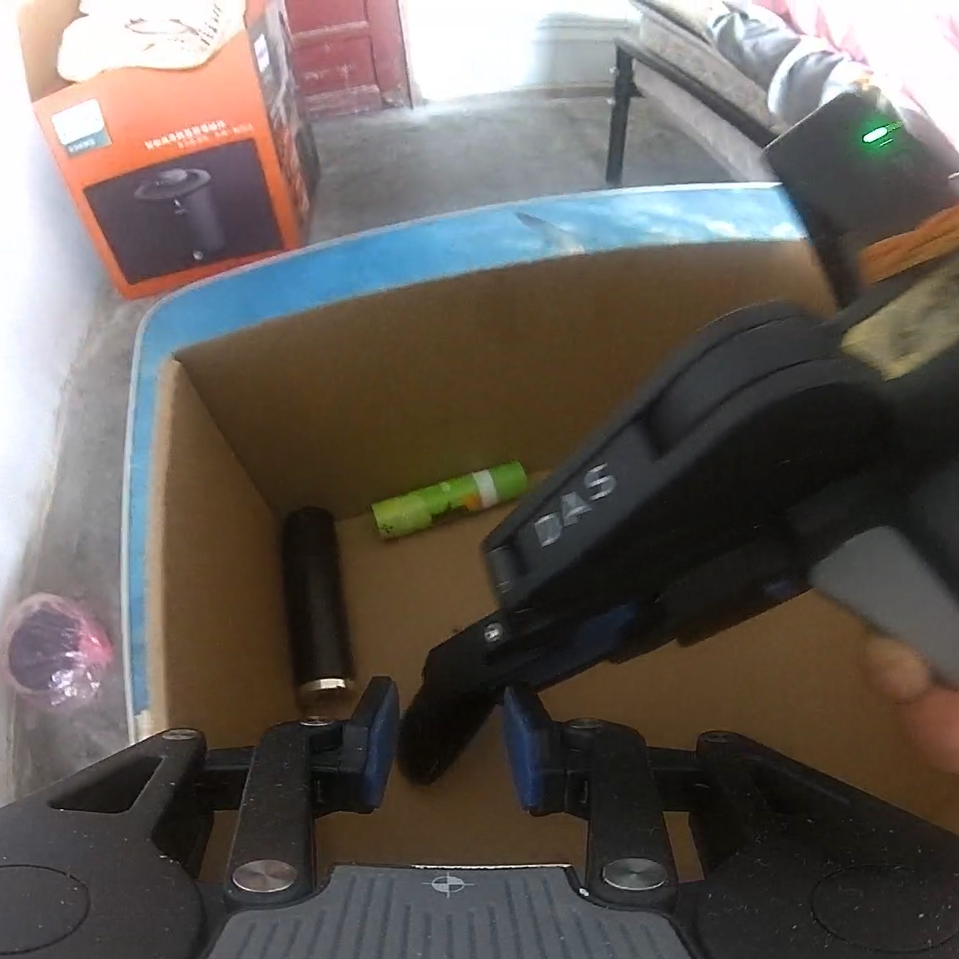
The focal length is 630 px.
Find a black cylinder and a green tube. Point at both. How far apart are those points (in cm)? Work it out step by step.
Black cylinder: at (320, 600), depth: about 22.8 cm
Green tube: at (449, 500), depth: about 24.8 cm
Offset across the image: about 6.1 cm
Depth offset = 24.8 - 22.8 = 2.0 cm
Total distance = sqrt(offset across the image^2 + depth offset^2) = sqrt(6.1^2 + 2.0^2) = 6.4 cm
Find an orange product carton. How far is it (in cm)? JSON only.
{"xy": [182, 192], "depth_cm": 92.8}
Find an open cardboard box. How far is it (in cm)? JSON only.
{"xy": [449, 375], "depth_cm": 20.9}
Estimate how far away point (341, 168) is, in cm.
131.6
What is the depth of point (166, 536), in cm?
13.8
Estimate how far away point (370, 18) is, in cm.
123.3
